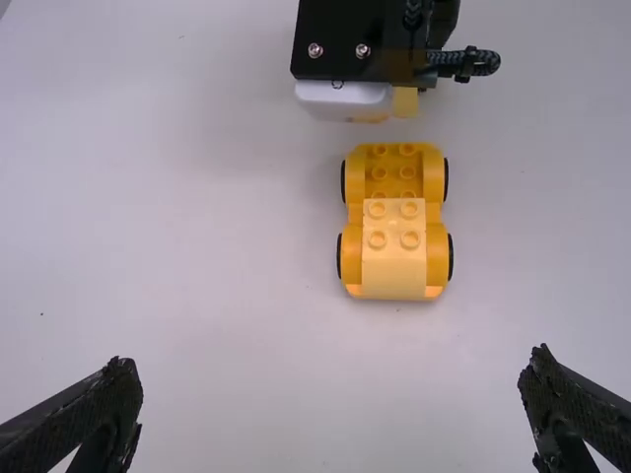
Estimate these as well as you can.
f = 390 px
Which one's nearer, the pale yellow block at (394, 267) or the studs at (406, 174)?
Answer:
the pale yellow block
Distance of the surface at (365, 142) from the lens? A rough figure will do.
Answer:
around 261mm
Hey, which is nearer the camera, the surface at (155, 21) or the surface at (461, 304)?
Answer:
the surface at (461, 304)
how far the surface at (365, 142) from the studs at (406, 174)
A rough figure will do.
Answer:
around 52mm
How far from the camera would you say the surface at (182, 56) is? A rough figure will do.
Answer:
around 317mm
